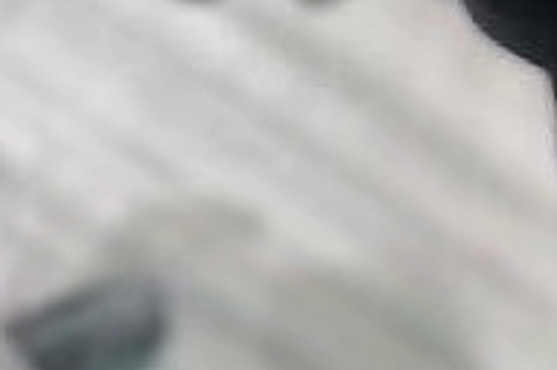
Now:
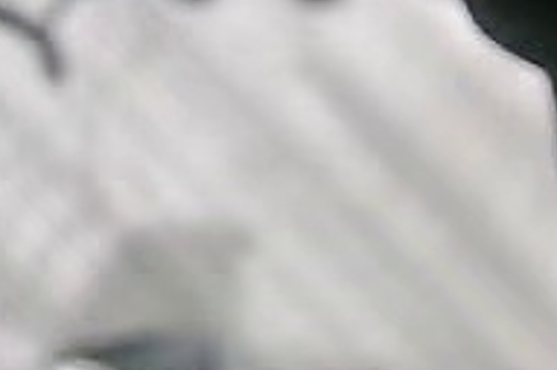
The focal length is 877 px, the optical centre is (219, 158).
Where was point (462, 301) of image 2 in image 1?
[395, 181]
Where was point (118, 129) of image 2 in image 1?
[3, 84]
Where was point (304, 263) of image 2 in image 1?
[228, 178]
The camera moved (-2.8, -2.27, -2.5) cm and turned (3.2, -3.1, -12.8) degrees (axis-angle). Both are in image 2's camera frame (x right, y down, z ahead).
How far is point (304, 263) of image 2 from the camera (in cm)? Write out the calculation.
Match in image 1: (228, 178)
Lens distortion: small
Corrected for the turn = (228, 178) rotated by (-3.2, 3.1, 12.8) degrees = (265, 234)
Parallax in x = 265 - 304 = -39 px
Pixels from centre = 265 - 219 = 46 px
Depth = (focal length · move right - pixels from centre · move ahead) / parallax = (877 · (-2.8) - 46 · (-2.5)) / (-39) = (-2455.6 - (-115)) / (-39) = -2340.6 / (-39) = 60.0 cm
